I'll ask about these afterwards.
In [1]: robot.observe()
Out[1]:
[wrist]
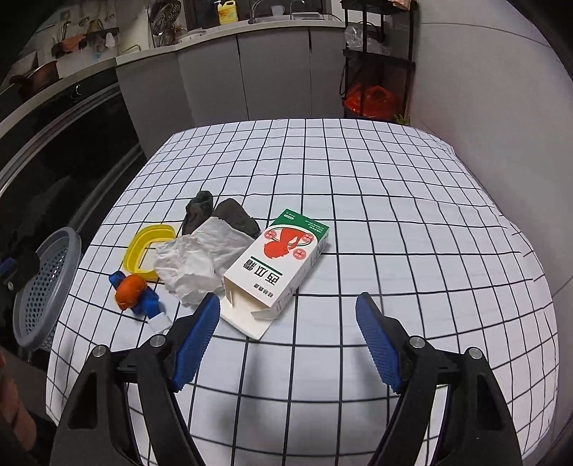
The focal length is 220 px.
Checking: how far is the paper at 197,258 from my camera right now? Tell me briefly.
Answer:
I'd estimate 18.5 cm.
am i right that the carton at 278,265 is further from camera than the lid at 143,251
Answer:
No
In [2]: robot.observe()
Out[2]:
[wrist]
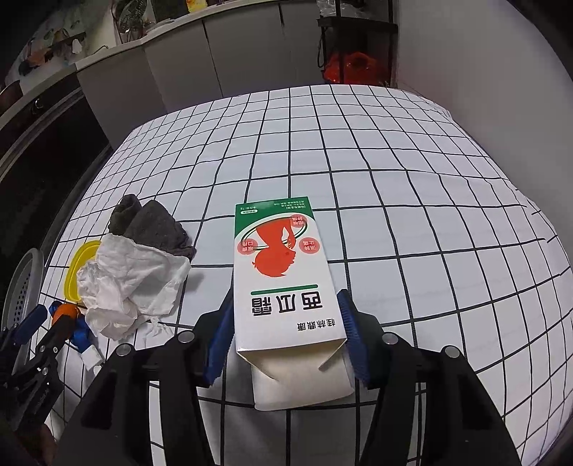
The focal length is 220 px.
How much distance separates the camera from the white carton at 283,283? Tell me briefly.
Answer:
Approximately 10.8 cm.
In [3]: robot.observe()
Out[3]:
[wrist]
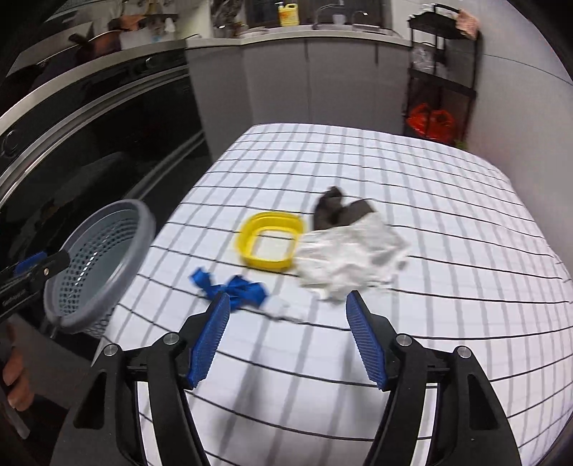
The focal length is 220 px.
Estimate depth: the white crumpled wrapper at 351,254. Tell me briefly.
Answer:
Roughly 19.0 cm.
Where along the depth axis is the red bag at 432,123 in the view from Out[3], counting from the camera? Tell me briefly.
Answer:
63.5 cm from the camera.
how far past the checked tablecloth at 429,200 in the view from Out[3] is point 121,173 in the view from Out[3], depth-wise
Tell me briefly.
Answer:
Roughly 17.2 cm.
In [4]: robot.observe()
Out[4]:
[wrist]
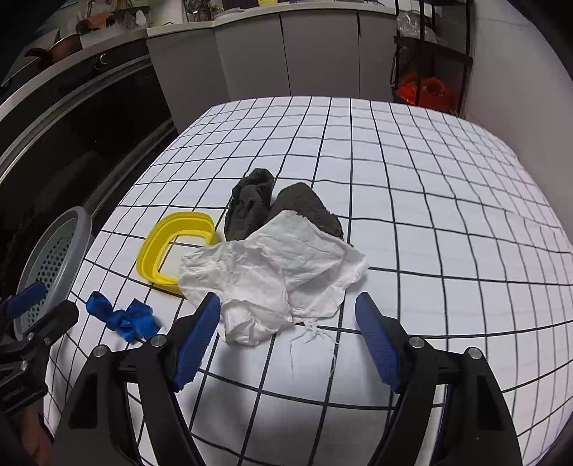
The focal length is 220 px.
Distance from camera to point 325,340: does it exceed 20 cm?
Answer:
No
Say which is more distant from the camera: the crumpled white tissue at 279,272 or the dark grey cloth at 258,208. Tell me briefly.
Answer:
It would be the dark grey cloth.
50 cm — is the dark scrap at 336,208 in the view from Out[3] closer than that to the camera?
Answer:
Yes
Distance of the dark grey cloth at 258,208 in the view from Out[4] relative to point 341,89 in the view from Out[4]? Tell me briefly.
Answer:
roughly 109.9 cm
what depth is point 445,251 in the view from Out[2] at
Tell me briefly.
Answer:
Point 445,251 in the view from Out[2] sits about 14.0 cm away.
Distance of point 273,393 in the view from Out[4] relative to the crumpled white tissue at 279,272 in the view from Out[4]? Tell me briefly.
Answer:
Roughly 7.3 cm in a straight line.
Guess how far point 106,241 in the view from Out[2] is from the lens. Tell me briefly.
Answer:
Roughly 11.1 cm.
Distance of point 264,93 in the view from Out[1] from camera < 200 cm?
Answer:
Yes
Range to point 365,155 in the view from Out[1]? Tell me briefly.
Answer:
Roughly 35.0 cm.
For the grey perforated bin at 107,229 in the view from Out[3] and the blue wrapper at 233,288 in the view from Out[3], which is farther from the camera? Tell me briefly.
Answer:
I'd go with the grey perforated bin.
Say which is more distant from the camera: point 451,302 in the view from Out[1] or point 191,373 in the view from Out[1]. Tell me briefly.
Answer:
point 451,302 in the view from Out[1]
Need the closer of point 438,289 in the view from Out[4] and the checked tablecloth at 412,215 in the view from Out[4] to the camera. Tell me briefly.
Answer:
Point 438,289 in the view from Out[4], it seems.
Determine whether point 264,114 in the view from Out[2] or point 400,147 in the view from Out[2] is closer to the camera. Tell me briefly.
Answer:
Point 400,147 in the view from Out[2], it seems.
